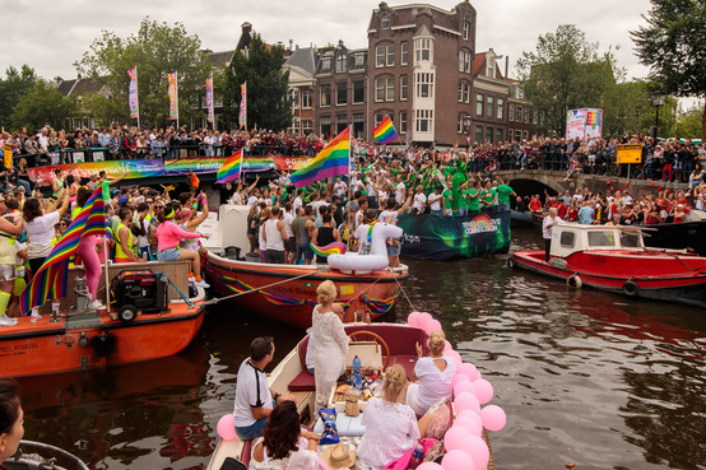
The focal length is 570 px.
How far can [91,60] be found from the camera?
1933 inches

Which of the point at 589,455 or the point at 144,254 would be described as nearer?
the point at 589,455

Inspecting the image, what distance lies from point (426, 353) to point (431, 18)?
5238cm

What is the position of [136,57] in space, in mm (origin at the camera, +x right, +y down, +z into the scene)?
(-18046, -14860, 47974)

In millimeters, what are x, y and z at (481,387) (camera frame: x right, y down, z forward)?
(1499, 1780, 6729)

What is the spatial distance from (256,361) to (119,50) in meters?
49.7

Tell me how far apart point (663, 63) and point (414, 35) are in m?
25.6

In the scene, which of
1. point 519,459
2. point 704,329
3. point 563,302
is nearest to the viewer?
point 519,459

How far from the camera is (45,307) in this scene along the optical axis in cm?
984

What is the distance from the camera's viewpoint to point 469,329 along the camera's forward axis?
13401 millimetres

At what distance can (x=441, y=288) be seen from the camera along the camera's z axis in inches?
699

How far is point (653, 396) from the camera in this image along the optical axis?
947 cm

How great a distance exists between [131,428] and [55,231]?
4.29 m

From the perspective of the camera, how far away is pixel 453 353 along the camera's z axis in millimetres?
7125

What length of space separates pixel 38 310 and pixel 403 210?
14.8 m

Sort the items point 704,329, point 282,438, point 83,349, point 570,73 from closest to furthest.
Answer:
point 282,438 < point 83,349 < point 704,329 < point 570,73

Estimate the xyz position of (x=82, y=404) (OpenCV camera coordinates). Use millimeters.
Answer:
(-4175, 2604, 8986)

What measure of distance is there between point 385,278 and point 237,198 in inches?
311

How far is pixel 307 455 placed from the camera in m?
4.86

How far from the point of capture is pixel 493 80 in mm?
63300

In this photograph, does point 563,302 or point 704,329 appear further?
point 563,302

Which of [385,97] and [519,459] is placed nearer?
[519,459]

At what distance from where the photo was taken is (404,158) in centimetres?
3508
